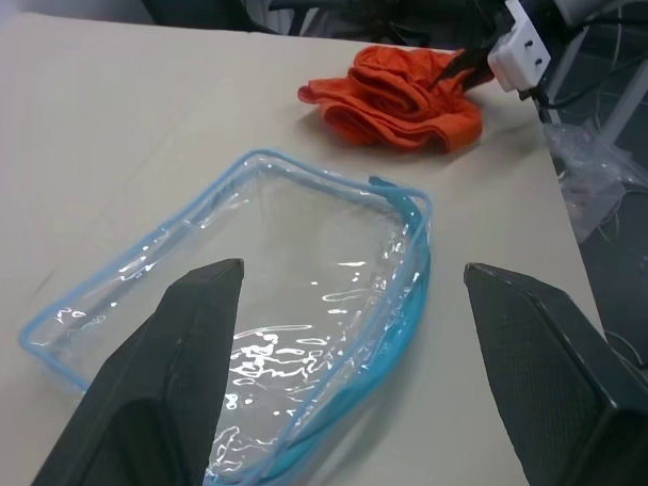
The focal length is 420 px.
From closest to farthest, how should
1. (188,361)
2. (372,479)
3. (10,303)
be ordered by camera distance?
(188,361) → (372,479) → (10,303)

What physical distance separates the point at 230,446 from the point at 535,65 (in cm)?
39.4

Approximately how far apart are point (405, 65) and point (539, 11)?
141 millimetres

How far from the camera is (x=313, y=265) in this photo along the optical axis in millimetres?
310

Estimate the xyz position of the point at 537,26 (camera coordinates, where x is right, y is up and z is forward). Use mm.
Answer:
(198, 201, 385)

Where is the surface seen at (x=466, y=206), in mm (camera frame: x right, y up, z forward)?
(119, 31, 352)

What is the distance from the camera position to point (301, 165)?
395mm

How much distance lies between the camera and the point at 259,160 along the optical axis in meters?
0.409

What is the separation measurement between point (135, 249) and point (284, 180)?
0.139m

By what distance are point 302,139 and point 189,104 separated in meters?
0.169

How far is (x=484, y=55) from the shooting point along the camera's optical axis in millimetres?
418

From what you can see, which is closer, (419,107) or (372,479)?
(372,479)

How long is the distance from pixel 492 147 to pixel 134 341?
41.7 centimetres

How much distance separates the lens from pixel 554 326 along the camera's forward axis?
0.217ft

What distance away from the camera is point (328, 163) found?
1.317 ft

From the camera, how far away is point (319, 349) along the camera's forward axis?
0.255 m

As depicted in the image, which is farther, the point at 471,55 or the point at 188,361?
the point at 471,55

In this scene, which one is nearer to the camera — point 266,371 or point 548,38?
point 266,371

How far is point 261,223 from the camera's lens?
34.6 cm

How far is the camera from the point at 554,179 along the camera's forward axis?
0.378m

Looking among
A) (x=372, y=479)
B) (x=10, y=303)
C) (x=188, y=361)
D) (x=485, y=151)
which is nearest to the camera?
(x=188, y=361)

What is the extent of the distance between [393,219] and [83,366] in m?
0.241

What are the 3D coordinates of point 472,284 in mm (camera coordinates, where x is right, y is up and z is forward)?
(35, -10, 98)
